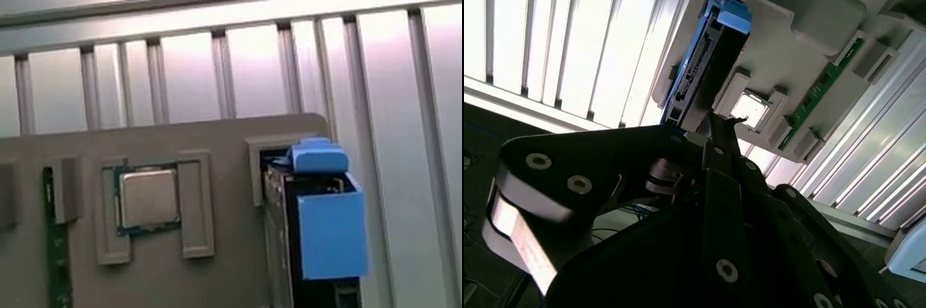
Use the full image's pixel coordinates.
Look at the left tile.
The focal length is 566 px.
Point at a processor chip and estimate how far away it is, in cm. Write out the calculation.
Location: (147, 199)
Opposite edges: (148, 167), (150, 230)
Size in pixels = sqrt((150 - 148)^2 + (230 - 167)^2) = 63 px
True size ≈ 3.5 cm
Distance = focal length * true size / size in pixels = 566 * 3.5 / 63 = 31.4 cm
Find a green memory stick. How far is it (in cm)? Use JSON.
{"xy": [57, 300], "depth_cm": 30.0}
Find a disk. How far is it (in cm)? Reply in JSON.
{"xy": [317, 214], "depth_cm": 17.4}
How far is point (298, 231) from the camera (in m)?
0.176
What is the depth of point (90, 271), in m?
0.320
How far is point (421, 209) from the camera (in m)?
0.332
